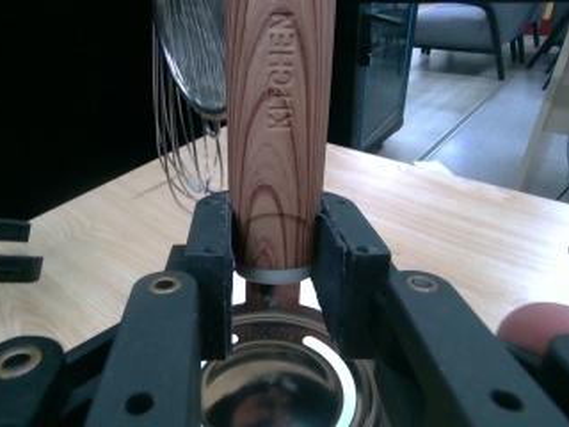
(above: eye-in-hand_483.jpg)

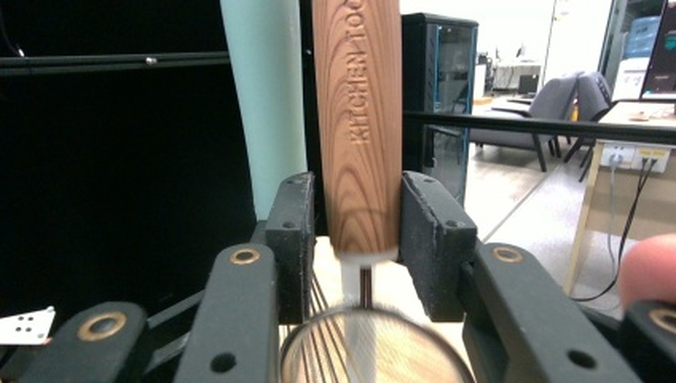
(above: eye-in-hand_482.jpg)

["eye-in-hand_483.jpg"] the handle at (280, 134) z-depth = 9 cm.
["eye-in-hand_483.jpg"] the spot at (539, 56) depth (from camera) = 294 cm.
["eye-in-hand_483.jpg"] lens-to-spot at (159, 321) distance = 6 cm.
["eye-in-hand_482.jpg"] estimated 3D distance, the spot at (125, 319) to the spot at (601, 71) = 426 cm.
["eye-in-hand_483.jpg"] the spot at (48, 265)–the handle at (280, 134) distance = 40 cm.
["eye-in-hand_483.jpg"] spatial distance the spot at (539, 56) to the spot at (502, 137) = 142 cm.
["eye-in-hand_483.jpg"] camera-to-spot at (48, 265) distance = 39 cm.
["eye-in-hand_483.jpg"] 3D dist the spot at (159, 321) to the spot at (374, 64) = 169 cm.
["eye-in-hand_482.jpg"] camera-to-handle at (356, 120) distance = 9 cm.
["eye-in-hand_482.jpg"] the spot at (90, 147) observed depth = 91 cm.
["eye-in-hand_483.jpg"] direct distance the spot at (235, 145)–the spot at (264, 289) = 4 cm.
